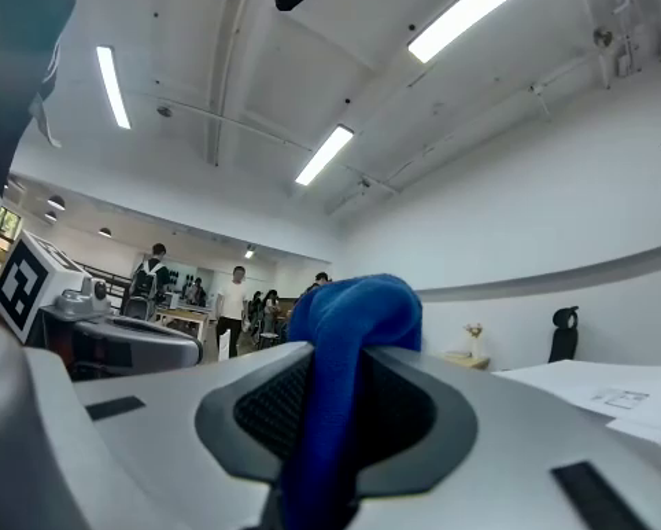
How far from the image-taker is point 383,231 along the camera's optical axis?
3324 millimetres

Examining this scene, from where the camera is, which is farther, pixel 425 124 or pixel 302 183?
pixel 302 183

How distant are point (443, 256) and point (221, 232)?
3.511 metres

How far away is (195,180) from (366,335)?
13.728ft

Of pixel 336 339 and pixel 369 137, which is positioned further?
pixel 369 137

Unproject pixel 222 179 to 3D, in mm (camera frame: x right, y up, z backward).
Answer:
(-2003, 1539, -3379)

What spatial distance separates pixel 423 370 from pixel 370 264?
346.7cm

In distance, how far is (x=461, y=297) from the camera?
81.51 inches

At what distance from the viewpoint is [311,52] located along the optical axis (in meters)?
1.468

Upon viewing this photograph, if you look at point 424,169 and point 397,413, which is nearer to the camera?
point 397,413

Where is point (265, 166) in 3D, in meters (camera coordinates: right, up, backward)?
(-1.178, 1.725, -3.351)

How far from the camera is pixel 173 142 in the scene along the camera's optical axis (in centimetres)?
289.3

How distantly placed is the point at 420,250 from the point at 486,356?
4.844 feet

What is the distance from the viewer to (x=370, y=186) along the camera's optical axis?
300.2 centimetres

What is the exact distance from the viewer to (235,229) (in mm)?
3538

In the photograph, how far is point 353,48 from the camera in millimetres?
1371

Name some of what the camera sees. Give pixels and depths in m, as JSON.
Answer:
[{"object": "cloth", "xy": [342, 371], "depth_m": 0.102}]

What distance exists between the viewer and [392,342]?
110mm
